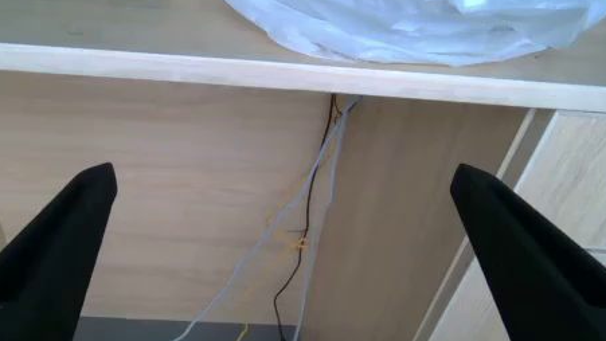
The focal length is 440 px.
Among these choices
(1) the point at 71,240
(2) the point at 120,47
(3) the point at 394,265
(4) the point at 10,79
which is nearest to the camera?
(1) the point at 71,240

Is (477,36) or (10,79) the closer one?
(477,36)

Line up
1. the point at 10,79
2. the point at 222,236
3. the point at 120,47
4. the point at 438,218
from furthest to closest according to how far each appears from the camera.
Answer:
1. the point at 222,236
2. the point at 10,79
3. the point at 438,218
4. the point at 120,47

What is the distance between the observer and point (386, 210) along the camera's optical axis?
60.3 cm

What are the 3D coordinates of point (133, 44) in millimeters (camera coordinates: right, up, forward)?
(-106, 78, 264)

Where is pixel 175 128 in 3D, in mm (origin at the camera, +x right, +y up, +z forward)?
(-250, 82, 824)

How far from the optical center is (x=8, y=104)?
2.474ft

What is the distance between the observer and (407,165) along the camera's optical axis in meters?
0.548

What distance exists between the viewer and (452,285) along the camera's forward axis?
42.8 cm

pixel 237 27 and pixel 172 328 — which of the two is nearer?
pixel 237 27

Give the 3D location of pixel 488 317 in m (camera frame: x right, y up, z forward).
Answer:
(0.181, -0.146, 0.445)

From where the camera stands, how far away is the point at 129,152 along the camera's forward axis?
0.845 metres

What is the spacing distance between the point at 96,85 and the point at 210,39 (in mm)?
571

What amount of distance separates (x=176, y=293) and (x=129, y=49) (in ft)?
3.090

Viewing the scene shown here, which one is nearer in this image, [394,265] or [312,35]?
[312,35]

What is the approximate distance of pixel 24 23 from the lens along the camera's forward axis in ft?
0.921

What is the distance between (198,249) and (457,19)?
0.857 meters

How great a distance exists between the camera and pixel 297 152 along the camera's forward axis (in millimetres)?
873

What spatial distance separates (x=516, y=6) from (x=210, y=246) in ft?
2.855

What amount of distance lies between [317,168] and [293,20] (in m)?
0.581

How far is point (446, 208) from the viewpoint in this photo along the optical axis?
0.448m

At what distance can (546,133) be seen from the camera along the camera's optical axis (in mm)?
327

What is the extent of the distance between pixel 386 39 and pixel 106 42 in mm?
174
